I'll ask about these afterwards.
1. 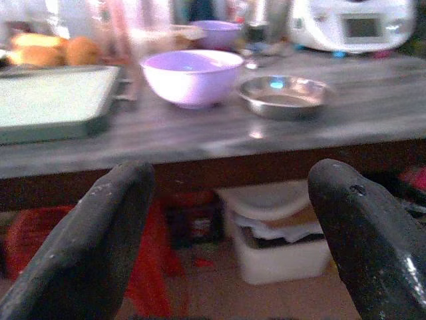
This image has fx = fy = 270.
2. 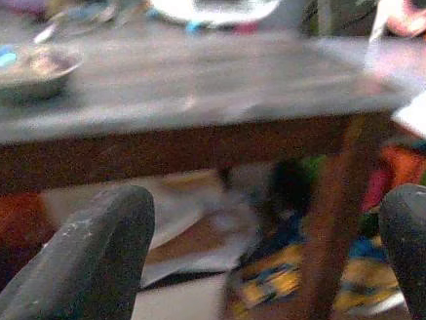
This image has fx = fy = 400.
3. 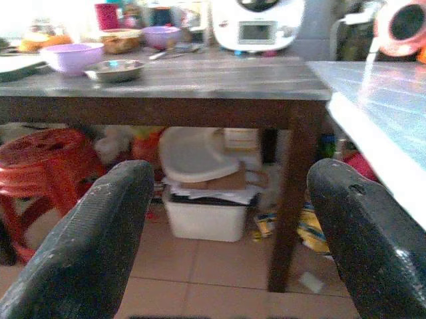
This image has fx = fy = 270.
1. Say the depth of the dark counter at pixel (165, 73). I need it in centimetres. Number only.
65.5
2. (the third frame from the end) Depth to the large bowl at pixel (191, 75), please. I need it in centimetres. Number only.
31.1
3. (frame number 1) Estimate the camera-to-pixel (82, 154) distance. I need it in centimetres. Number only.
28.4
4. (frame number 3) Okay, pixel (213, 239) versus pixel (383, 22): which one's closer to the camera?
pixel (383, 22)
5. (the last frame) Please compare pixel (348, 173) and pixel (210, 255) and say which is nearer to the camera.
pixel (348, 173)
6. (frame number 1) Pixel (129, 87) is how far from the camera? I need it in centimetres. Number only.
44.1
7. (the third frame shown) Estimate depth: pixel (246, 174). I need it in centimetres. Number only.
104.3
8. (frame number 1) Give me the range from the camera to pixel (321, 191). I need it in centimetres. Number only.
9.0
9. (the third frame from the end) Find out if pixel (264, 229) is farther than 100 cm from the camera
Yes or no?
no
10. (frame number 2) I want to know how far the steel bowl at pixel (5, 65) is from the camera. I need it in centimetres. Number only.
45.8
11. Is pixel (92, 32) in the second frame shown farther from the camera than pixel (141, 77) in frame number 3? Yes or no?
yes
